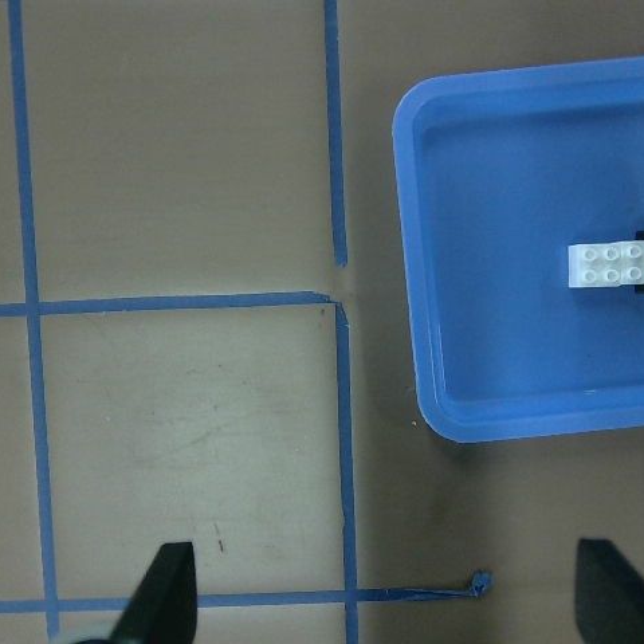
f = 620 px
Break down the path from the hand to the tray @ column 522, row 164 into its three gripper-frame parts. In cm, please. The move is 12.5 cm to the right, 14.4 cm up and 33.7 cm forward.
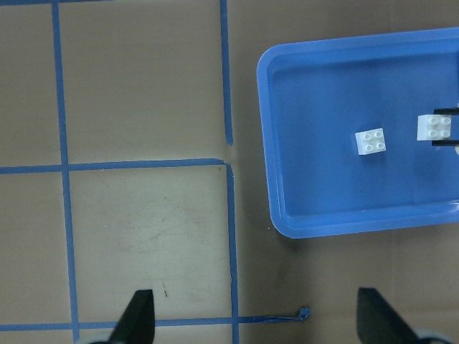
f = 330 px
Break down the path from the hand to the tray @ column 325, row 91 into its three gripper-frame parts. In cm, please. The move is 12.1 cm to the right, 13.9 cm up and 33.9 cm forward.
